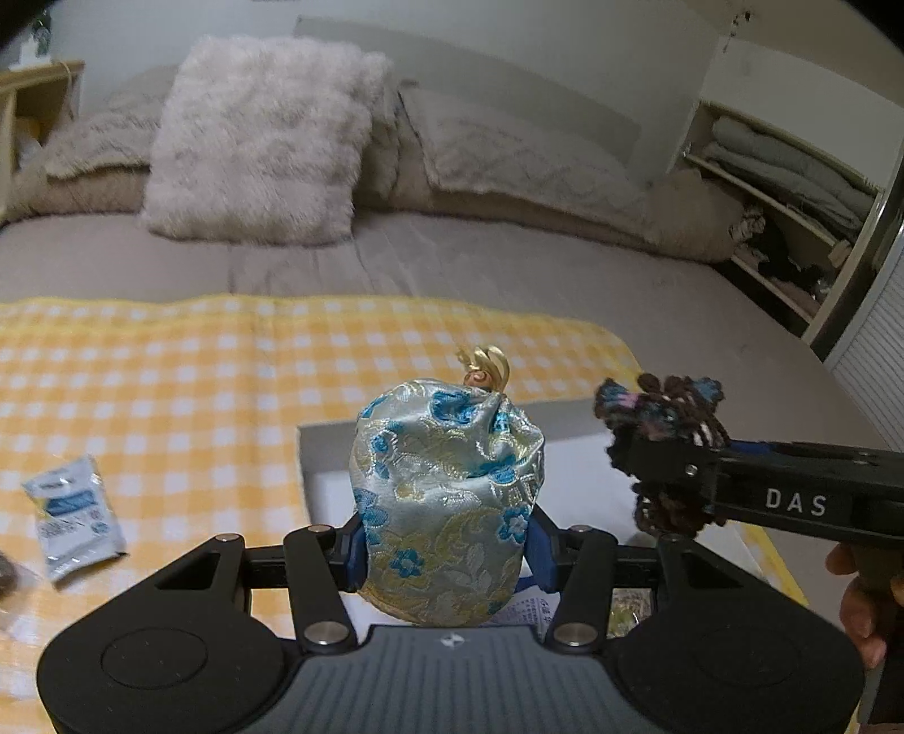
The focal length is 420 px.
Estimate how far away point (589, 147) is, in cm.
99.2
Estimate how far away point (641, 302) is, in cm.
75.6
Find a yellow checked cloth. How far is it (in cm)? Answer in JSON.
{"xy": [186, 401], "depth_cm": 31.0}
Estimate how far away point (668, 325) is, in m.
0.718
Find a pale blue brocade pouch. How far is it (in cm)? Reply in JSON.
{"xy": [447, 462], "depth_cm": 11.9}
